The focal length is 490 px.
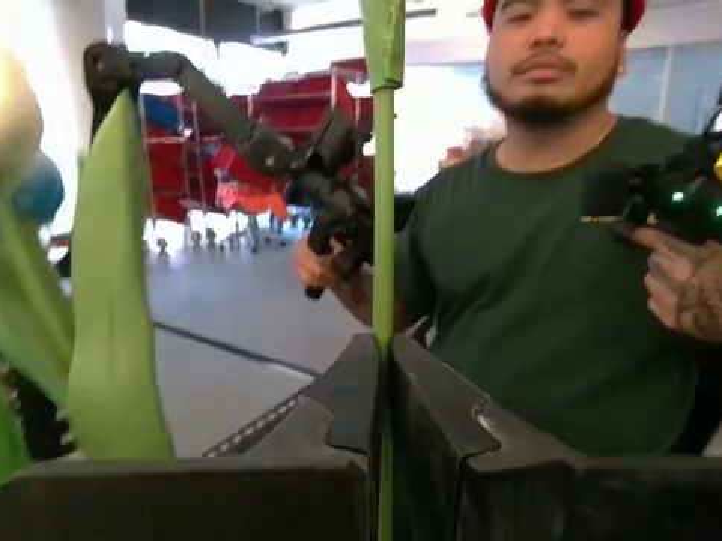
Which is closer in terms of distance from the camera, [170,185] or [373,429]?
[373,429]

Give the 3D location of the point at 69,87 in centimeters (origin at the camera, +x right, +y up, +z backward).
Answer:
(-248.3, 155.8, -401.9)

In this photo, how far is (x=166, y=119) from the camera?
15.218 feet

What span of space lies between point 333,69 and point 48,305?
5231mm

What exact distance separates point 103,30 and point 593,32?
473.8cm

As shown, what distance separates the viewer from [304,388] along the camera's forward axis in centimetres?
221.8

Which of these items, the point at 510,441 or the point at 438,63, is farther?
the point at 438,63

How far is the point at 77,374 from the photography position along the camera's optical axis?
0.098 m

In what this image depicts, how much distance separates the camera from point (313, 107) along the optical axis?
496.1 centimetres

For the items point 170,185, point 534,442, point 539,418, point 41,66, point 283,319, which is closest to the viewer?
point 534,442

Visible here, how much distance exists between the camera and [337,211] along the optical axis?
0.600 metres

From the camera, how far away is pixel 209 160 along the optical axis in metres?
4.832

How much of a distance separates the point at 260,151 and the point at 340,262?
188 mm

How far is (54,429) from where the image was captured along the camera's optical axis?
0.676 meters

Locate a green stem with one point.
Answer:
(381, 179)

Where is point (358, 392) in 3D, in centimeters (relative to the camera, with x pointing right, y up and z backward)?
(0.0, -1.9, -7.6)

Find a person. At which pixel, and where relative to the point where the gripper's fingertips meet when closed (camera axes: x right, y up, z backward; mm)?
(560,226), offset (231, 73, -481)

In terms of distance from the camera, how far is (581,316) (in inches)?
22.59

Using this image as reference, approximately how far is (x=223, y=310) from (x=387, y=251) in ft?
10.629
